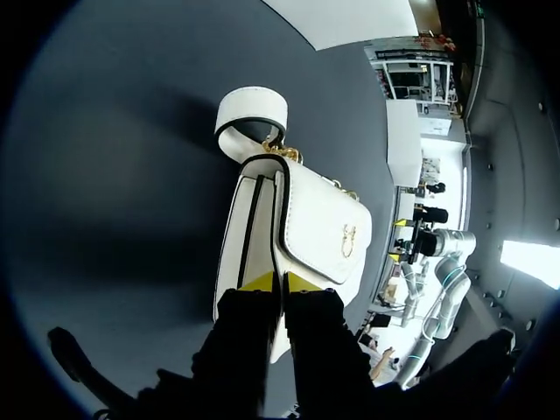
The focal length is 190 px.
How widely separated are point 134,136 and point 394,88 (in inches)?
174.08

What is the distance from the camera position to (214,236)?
0.412 ft

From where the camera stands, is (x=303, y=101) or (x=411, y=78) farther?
(x=411, y=78)

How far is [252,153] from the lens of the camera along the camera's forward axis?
0.421ft

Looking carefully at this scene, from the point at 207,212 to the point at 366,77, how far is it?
0.545m

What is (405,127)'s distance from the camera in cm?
57.4

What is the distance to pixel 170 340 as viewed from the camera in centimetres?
9.8

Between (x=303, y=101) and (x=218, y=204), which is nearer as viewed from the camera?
(x=218, y=204)

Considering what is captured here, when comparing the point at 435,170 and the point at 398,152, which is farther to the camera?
the point at 435,170

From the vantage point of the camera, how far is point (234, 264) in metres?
0.127

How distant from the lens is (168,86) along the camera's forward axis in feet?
0.263

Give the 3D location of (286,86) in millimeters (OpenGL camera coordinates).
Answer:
(7, 124, -158)

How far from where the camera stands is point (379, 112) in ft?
1.663

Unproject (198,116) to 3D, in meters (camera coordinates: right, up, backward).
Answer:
(-0.053, 0.060, -0.102)

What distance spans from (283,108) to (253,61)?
7.3 cm

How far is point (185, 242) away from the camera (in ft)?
0.358

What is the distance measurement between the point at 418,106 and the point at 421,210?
8.189 ft
